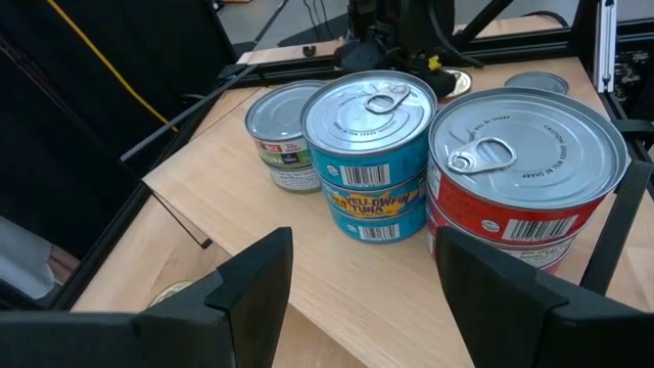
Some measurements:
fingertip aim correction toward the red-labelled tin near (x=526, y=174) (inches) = right 3, up 0
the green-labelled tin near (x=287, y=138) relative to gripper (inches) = left 2, up 0, forward 6
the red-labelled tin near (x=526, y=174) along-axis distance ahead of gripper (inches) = 2
